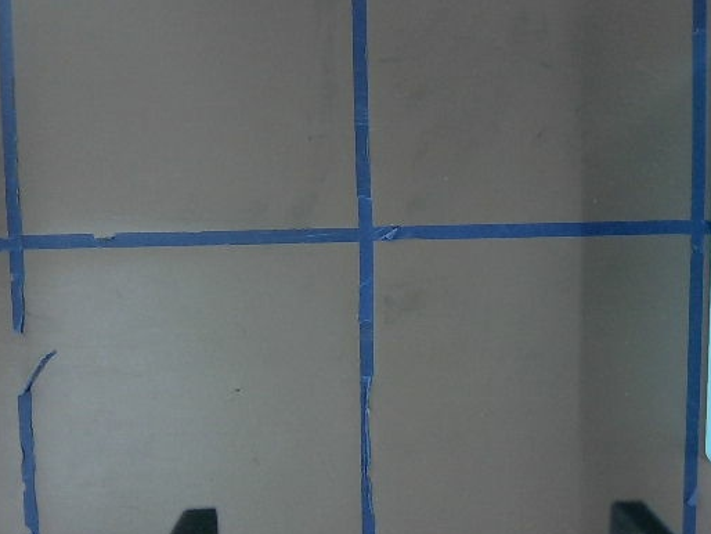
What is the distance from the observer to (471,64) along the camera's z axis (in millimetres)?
450

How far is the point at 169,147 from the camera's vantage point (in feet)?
1.484

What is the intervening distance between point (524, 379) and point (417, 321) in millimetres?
90

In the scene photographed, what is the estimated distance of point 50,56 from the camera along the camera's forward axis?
0.448 metres

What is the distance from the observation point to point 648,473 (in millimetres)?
469

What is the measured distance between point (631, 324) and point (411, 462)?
7.43 inches

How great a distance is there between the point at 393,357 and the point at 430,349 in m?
0.028

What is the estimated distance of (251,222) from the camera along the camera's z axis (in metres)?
0.456

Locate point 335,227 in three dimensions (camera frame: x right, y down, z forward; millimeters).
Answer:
(-14, -28, 457)

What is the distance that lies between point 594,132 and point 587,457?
0.235 m

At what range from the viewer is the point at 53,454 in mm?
466

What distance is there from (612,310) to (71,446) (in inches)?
15.90

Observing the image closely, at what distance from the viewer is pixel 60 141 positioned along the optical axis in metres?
0.452

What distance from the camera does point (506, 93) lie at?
45.2 cm

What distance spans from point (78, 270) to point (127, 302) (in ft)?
0.135

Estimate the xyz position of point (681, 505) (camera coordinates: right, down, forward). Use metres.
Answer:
(0.243, 0.178, 0.471)

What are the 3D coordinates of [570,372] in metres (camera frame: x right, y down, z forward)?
(0.156, 0.077, 0.464)

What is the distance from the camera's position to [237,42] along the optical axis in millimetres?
448
